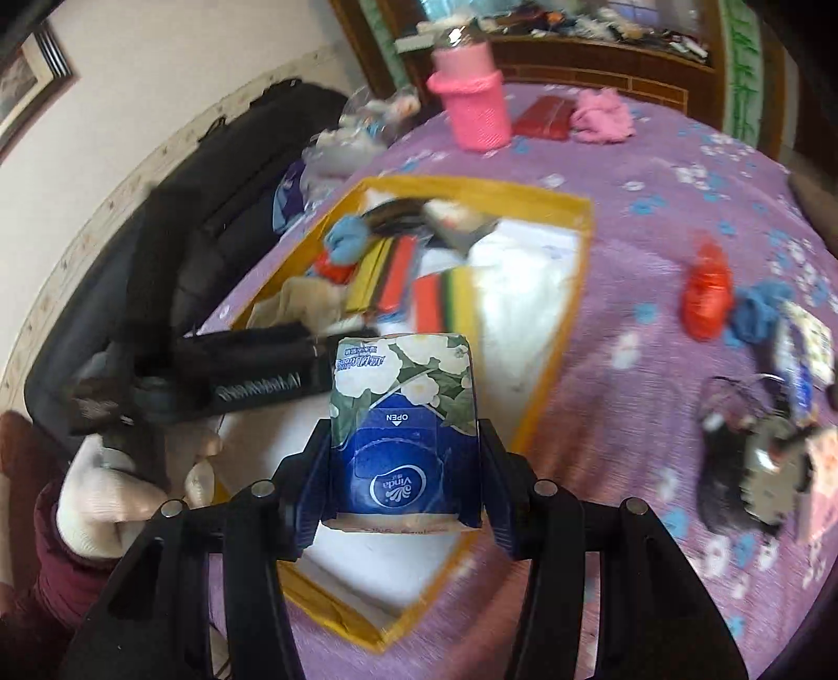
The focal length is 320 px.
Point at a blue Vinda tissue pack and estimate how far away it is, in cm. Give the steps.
Pixel: (404, 419)
Opposite edges: (330, 436), (478, 431)
Apparent span = sqrt((478 - 330)^2 + (436 - 431)^2) = 148 px
Actual span: about 5.1 cm
Distance from the camera = focal length * actual span / apparent span = 320 * 5.1 / 148 = 11.0 cm
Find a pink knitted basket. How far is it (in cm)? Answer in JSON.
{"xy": [476, 110], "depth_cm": 30.7}
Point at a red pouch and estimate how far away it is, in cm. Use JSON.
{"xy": [544, 118], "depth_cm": 33.7}
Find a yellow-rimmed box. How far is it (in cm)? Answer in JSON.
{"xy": [575, 210], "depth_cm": 21.1}
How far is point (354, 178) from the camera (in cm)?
40.3
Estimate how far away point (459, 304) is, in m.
0.200
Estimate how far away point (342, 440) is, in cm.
10.4
